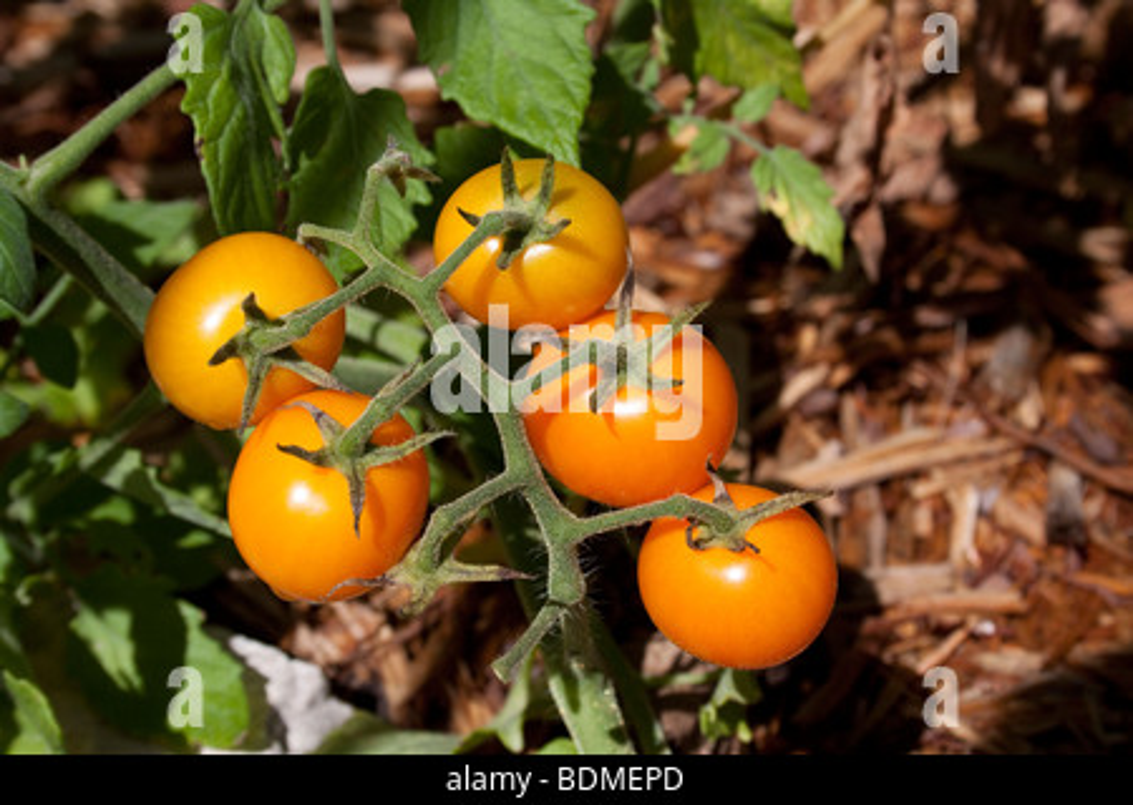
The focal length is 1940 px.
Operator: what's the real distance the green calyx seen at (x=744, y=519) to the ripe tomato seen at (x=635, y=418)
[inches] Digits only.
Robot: 0.8
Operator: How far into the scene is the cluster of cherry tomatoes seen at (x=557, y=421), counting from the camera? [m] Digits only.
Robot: 0.266
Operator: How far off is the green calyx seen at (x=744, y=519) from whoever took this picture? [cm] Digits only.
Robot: 25.8
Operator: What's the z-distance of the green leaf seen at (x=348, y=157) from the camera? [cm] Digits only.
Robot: 30.1
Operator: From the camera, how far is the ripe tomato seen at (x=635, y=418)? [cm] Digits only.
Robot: 26.1
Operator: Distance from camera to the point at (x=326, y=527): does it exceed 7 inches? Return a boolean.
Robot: true
